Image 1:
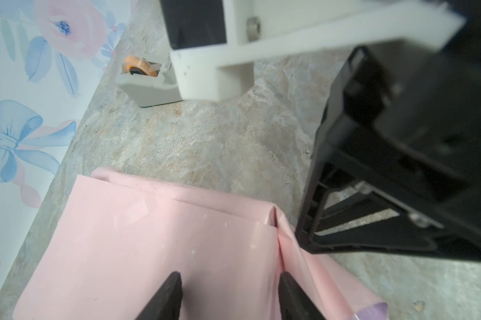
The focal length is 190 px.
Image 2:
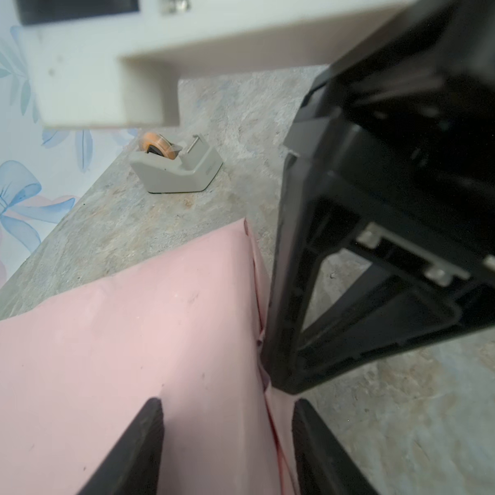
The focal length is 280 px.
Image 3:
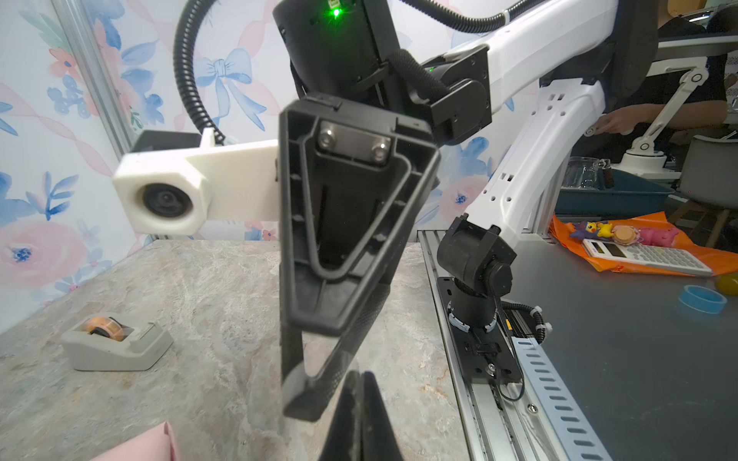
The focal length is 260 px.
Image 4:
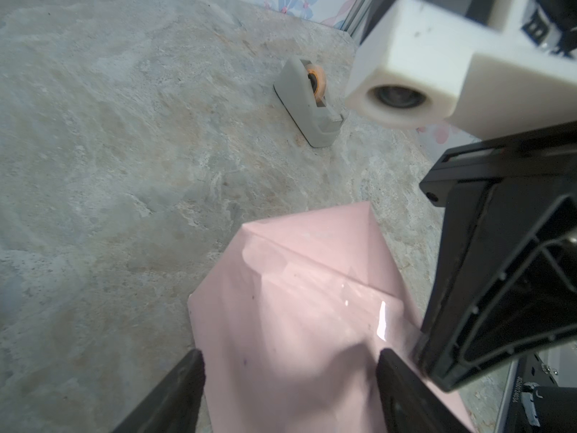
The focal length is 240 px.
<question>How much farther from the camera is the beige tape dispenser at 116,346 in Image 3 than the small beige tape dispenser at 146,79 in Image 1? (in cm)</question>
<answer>7cm</answer>
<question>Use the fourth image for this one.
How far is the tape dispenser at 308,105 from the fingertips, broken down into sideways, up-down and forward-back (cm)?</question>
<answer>3cm to the right; 7cm up; 31cm forward</answer>
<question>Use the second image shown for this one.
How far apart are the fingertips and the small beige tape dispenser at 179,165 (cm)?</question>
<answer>about 28cm</answer>
